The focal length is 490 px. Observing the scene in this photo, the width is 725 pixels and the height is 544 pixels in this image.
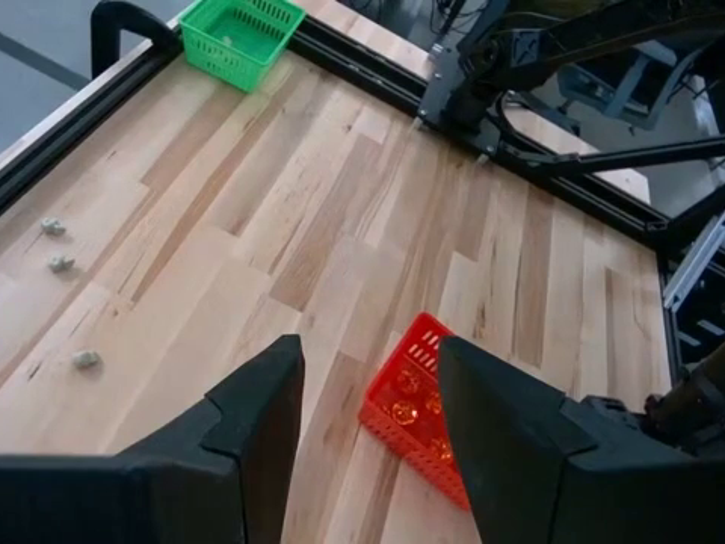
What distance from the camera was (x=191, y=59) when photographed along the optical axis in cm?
58.2

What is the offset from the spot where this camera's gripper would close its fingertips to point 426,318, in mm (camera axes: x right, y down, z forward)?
(53, 21, 330)

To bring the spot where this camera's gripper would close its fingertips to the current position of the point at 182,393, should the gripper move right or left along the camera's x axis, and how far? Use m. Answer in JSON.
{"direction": "left", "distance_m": 0.149}

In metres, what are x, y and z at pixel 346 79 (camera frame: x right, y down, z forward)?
(-0.023, -0.272, 0.693)

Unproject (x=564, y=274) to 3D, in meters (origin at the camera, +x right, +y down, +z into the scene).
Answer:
(0.260, 0.003, 0.650)

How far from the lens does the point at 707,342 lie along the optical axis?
0.83 meters

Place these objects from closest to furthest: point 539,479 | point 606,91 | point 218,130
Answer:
point 539,479, point 218,130, point 606,91

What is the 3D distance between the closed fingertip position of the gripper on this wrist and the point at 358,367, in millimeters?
358

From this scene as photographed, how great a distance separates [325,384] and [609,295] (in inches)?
16.87

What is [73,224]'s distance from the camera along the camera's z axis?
1.385ft

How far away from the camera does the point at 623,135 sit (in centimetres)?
252.5

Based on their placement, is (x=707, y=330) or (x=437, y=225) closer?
(x=437, y=225)

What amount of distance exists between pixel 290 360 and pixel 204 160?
0.48 meters

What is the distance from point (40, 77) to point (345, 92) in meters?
1.39

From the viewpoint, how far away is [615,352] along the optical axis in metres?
0.61

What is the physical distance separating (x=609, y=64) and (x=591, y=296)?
1.62 m

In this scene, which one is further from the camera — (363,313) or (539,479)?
(363,313)

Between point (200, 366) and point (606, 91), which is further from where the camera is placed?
point (606, 91)

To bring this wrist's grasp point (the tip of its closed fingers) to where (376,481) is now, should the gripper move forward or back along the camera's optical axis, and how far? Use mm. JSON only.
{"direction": "forward", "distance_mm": 300}

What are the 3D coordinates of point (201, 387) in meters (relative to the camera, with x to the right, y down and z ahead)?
(-0.132, 0.095, 0.393)

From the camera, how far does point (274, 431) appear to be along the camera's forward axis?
0.233 feet

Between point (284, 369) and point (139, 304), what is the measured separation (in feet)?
1.22

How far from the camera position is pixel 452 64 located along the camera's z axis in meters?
0.77

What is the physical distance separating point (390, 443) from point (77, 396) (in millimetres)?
253

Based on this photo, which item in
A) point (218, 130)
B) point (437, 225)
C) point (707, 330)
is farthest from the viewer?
point (707, 330)

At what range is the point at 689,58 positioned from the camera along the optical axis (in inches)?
69.34

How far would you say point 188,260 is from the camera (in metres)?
0.45
